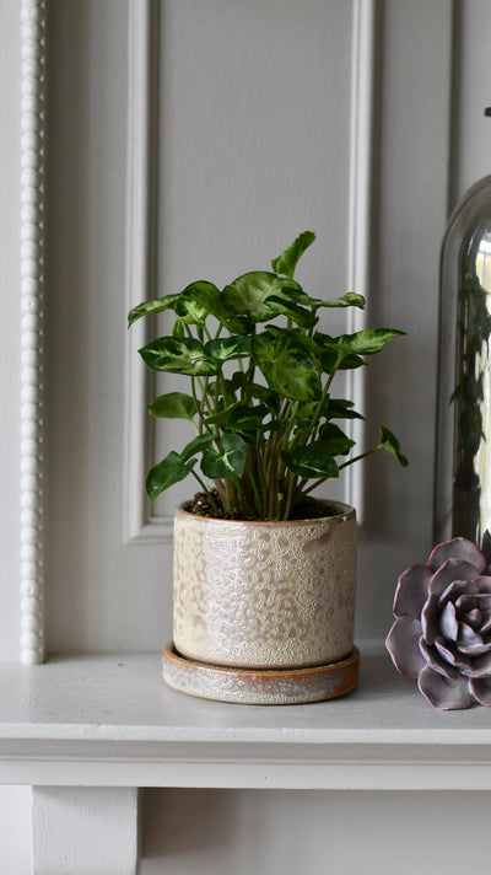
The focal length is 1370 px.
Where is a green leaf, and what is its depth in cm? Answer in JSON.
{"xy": [259, 294], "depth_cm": 93.3}
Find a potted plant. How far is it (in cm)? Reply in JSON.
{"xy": [262, 486], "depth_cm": 96.9}
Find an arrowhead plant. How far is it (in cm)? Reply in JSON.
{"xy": [258, 388], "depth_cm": 95.9}
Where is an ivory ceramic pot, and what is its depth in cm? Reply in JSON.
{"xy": [265, 590], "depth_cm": 92.9}
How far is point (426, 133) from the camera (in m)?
1.071
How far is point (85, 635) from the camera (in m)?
1.067
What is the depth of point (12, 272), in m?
1.030
